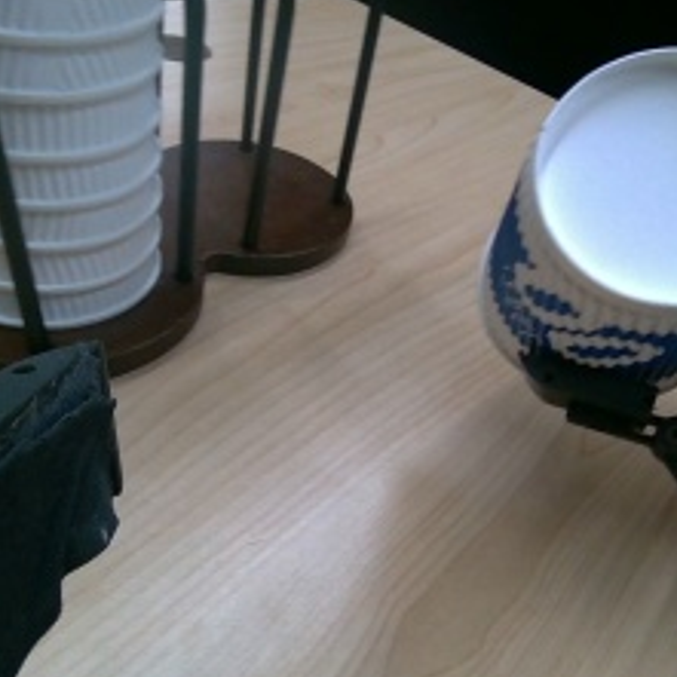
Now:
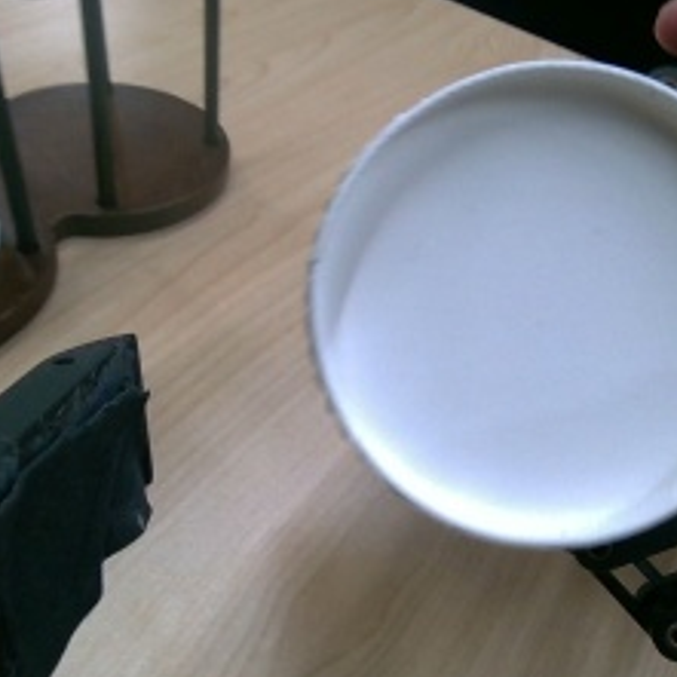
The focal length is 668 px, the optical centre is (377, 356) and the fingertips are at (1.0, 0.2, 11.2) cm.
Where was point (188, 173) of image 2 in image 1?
[317, 227]
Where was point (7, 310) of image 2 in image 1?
[167, 330]
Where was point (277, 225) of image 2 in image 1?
[390, 281]
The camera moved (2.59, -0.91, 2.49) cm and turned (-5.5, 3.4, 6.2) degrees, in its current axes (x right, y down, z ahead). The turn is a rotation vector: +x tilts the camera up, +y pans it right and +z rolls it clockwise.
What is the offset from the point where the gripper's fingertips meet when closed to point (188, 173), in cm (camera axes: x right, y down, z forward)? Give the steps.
In image 1: (317, 227)
Lens distortion: small
Without the rotation = (317, 227) rotated by (5.5, -3.4, -6.2) degrees = (257, 168)
Parallax in x = 257 - 188 = 69 px
Pixels from centre = 257 - 377 = -120 px
Depth = (focal length * move right - pixels from centre * move ahead) / parallax = (668 * 2.59 - (-120) * 2.49) / 69 = (1730.12 - (-298.8)) / 69 = 2028.92 / 69 = 29.4 cm
Right of the camera = (x - centre x) * depth / focal length = (188 - 377) * 29.4 / 668 = -8.3 cm
Down from the camera = (y - centre y) * depth / focal length = (173 - 356) * 29.4 / 668 = -8.1 cm
From the fingertips = (right, down, depth) - fingertips = (-8.3, -8.1, 29.4) - (1.0, 0.2, 11.2) = (-9.3, -8.3, 18.2) cm
Between the fingers? no
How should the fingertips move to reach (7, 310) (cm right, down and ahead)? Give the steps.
In image 1: (167, 330)
Lens distortion: small
Without the rotation = (167, 330) rotated by (5.5, -3.4, -6.2) degrees = (116, 290)
Parallax in x = 116 - 7 = 109 px
Pixels from centre = 116 - 377 = -261 px
Depth = (focal length * move right - pixels from centre * move ahead) / parallax = (668 * 2.59 - (-261) * 2.49) / 109 = (1730.12 - (-649.89)) / 109 = 2380.01 / 109 = 21.8 cm
Right of the camera = (x - centre x) * depth / focal length = (7 - 377) * 21.8 / 668 = -12.1 cm
Down from the camera = (y - centre y) * depth / focal length = (310 - 356) * 21.8 / 668 = -1.5 cm
From the fingertips = (right, down, depth) - fingertips = (-12.1, -1.5, 21.8) - (1.0, 0.2, 11.2) = (-13.1, -1.7, 10.6) cm
Between the fingers? no
